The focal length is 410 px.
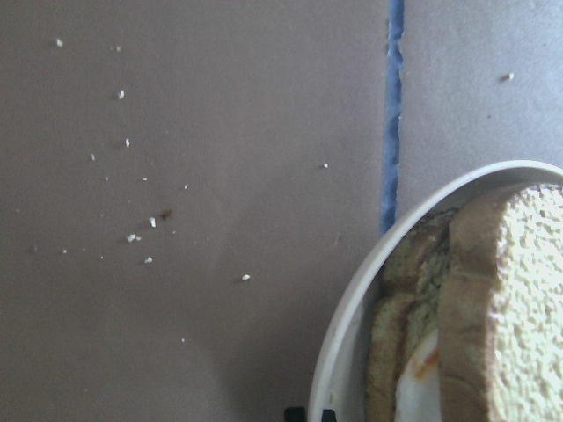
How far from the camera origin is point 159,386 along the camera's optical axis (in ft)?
0.557

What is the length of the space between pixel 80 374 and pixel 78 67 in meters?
0.120

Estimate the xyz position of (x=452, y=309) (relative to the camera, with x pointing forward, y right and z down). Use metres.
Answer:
(0.132, 0.055, 0.031)

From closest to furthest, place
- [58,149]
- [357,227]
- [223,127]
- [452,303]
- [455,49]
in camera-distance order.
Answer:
1. [452,303]
2. [58,149]
3. [223,127]
4. [357,227]
5. [455,49]

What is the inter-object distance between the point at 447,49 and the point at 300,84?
0.091 meters

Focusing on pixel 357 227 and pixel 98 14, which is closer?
pixel 98 14

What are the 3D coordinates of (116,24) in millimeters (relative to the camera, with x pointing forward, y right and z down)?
(163, -66, -76)

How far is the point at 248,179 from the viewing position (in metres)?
0.183

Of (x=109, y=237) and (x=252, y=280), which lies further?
(x=252, y=280)

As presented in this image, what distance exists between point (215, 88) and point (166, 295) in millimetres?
91

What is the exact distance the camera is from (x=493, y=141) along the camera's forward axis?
23.3 cm

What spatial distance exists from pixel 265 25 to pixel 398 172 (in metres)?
0.096

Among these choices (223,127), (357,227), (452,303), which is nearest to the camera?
(452,303)

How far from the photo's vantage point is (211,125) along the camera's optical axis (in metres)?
0.177

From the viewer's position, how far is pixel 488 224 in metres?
0.134

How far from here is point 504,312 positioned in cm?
12.6

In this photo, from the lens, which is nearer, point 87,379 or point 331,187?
point 87,379

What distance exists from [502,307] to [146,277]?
0.131 m

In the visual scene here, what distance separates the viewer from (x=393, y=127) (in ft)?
0.685

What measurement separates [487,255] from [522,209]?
2.2 cm

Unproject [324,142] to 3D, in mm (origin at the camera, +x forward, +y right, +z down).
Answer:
(195, 20, -34)

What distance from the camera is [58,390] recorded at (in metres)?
0.157

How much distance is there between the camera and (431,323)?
0.141m
